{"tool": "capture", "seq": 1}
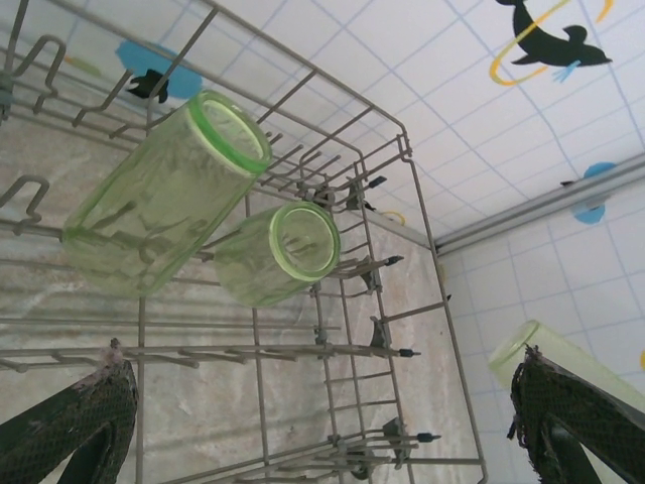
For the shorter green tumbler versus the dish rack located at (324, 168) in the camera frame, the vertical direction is down.
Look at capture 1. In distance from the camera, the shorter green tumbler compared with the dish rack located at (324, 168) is closer.
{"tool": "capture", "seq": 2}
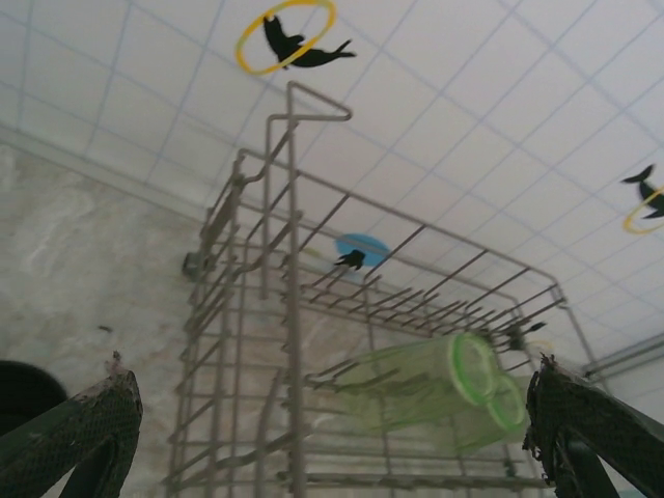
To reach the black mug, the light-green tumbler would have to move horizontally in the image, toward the left.
